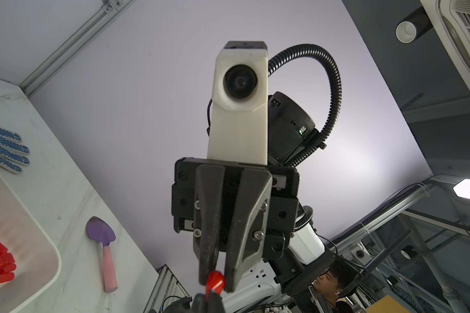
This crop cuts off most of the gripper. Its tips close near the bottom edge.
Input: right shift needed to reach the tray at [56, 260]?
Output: No.
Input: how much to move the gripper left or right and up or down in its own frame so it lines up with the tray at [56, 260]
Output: 0.257 meters left; 0.185 meters down.
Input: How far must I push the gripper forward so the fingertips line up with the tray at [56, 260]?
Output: 0.209 meters.
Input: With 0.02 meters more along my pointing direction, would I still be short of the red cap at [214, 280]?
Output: No.
